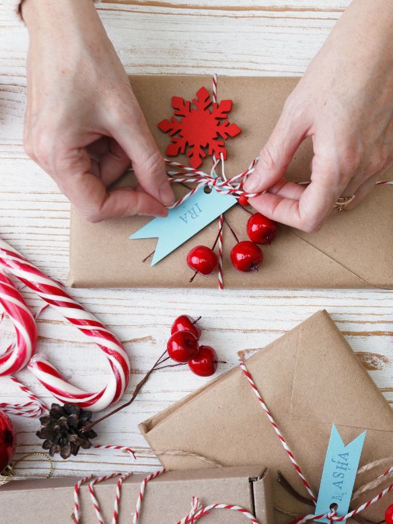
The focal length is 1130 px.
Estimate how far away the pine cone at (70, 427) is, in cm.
58.4
